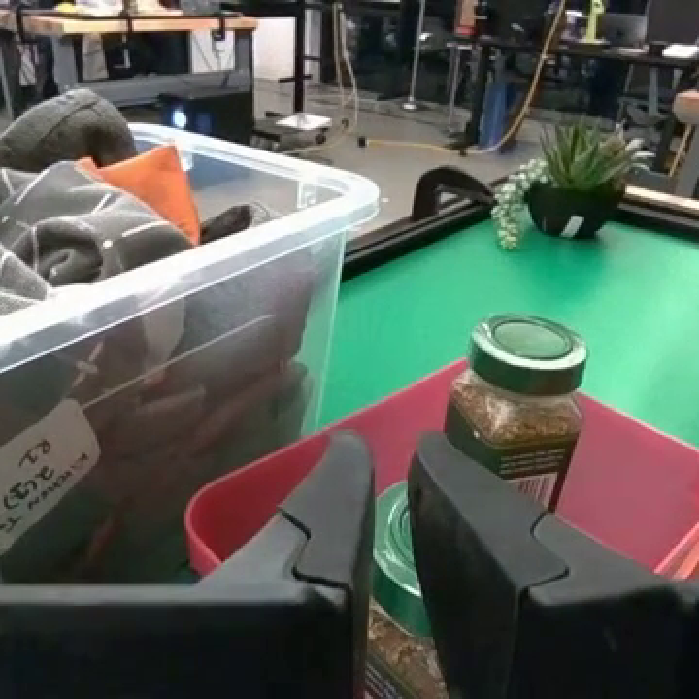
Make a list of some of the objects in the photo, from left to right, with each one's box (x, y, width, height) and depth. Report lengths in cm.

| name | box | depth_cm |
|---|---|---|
| orange cloth | [78, 146, 122, 99] | 27.7 |
| spice jar | [445, 315, 141, 196] | 23.9 |
| potted plant | [491, 122, 159, 127] | 65.4 |

